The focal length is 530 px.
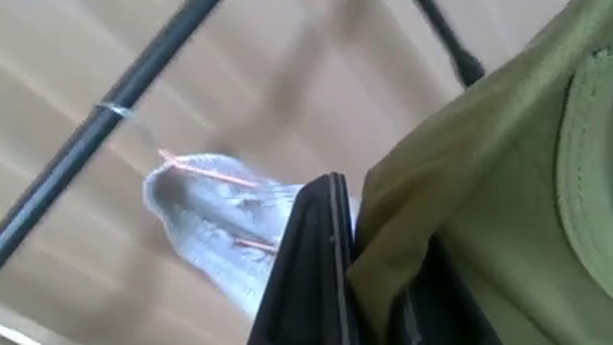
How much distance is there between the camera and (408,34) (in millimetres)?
837

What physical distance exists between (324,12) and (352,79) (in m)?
0.11

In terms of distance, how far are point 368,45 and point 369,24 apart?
1.17 inches

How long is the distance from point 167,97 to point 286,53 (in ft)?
0.58

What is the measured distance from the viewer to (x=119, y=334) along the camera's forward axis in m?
0.68

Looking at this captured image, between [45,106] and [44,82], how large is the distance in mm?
25

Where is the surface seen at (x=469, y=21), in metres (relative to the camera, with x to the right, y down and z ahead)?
(0.281, -0.258, 0.911)

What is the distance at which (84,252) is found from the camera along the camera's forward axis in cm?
63.5

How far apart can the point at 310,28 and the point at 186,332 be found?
46.6 cm

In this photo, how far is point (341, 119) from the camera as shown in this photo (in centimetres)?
79.8

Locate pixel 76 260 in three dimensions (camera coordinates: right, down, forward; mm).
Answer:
(-281, 108, 632)

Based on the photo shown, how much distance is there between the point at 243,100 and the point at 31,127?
25.7 centimetres

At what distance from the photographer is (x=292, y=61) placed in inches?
28.94

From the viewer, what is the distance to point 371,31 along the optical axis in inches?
31.40

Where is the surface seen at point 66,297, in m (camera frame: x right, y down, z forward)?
(-0.297, 0.155, 0.637)

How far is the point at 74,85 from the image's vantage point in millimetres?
585

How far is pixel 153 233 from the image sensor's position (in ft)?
2.23

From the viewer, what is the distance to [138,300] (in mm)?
687
